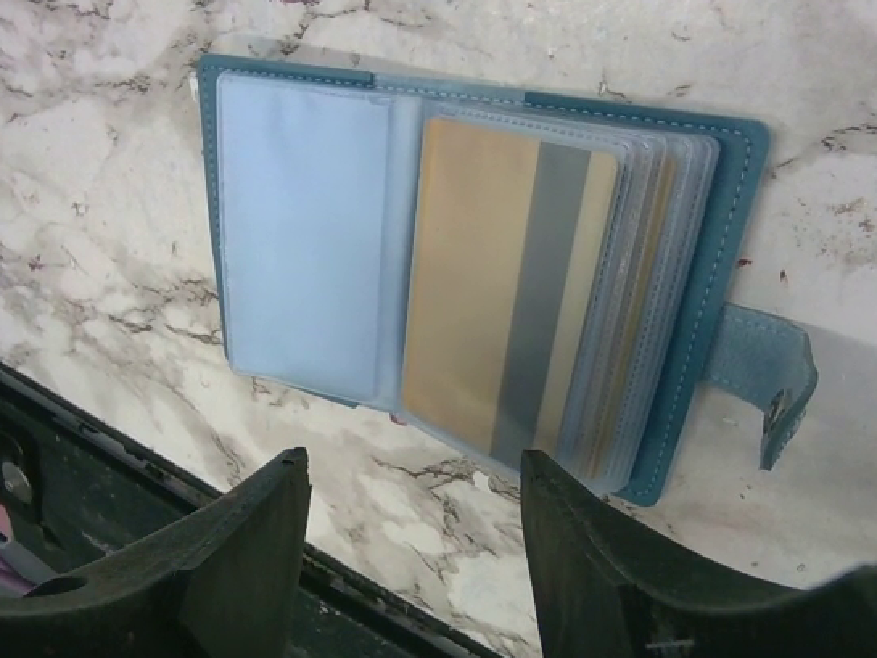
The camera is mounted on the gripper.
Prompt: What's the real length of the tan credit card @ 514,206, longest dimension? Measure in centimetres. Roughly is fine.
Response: Approximately 8 centimetres.

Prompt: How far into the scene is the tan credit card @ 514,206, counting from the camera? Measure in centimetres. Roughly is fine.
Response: About 15 centimetres from the camera.

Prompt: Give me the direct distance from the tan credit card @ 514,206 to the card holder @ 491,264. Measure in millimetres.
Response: 16 millimetres

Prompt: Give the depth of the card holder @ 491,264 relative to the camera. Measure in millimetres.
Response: It's about 158 millimetres away.

